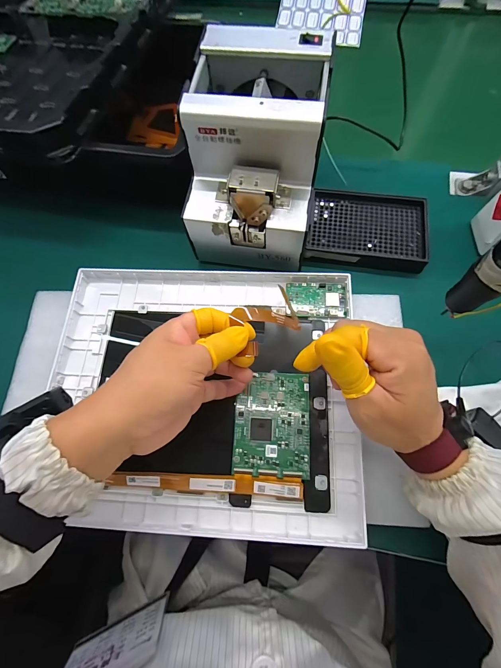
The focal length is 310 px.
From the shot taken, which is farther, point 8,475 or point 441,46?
point 441,46

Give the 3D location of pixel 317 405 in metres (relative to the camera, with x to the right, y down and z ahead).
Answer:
(0.065, 0.070, 0.300)

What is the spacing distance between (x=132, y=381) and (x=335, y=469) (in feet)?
0.658

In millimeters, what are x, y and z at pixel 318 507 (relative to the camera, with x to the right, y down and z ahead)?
(60, 152, 270)

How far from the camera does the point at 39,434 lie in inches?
7.12

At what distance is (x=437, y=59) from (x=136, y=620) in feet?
3.292

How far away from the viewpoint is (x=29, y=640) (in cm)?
67.4

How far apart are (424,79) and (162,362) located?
2.722 feet

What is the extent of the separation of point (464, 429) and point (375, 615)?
369 mm

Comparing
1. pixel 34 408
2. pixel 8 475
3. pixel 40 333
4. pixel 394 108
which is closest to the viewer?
pixel 8 475

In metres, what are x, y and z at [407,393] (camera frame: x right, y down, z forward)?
(0.100, 0.038, 0.196)

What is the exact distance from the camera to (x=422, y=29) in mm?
588

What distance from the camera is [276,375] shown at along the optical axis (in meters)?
0.306

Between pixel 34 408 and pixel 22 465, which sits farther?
pixel 34 408

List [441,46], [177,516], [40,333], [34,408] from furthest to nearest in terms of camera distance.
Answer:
1. [441,46]
2. [40,333]
3. [177,516]
4. [34,408]

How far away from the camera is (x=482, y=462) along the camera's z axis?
8.50 inches

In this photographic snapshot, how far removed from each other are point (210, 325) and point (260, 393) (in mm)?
90

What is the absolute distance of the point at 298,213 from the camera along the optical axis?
30.1 centimetres

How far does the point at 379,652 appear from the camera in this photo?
0.380 m

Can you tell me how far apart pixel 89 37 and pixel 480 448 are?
633 millimetres

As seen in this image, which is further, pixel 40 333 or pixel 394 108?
pixel 394 108

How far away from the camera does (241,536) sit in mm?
265

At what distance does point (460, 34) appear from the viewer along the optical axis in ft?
1.888
